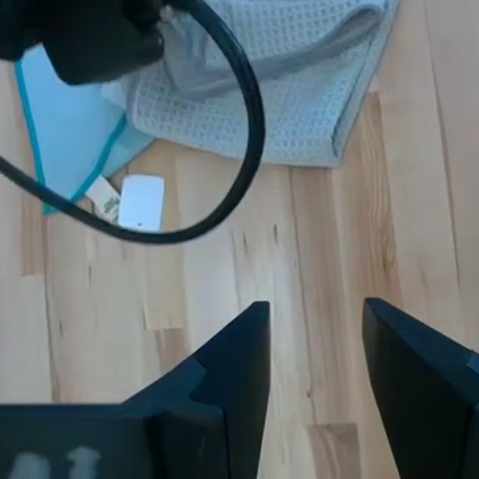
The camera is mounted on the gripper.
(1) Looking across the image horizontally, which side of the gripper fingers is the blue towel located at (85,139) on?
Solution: Left
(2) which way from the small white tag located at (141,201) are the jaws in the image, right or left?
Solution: Right
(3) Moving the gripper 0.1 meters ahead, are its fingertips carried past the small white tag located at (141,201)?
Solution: No
